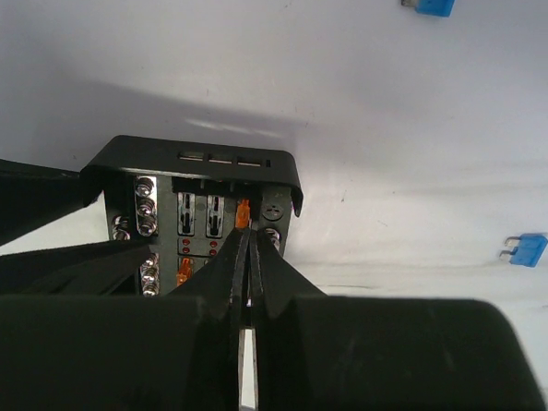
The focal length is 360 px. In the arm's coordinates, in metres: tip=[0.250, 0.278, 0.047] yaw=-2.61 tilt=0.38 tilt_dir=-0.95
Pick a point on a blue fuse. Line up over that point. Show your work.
Blue fuse: at (528, 247)
Where the gripper would land: (243, 223)
Gap right in the image ≈ 0.151 m
Gap up in the image ≈ -0.032 m
Image right, in the arm's axes = (cos(yaw), sin(yaw)) = (cos(-2.61), sin(-2.61)) = (-0.862, -0.507)
Image up, in the arm's axes = (-sin(yaw), cos(yaw)) = (0.507, -0.862)
Move = gap right × image right + gap up × image up = 0.151 × (-0.862, -0.507) + (-0.032) × (0.507, -0.862) = (-0.146, -0.049) m
Target = tip + move = (0.250, 0.278) + (-0.146, -0.049) = (0.104, 0.229) m
Length of the move = √((-0.146)² + (-0.049)²) = 0.154 m
Lined up already (within 0.02 m)? 0.154 ≥ 0.02, so no
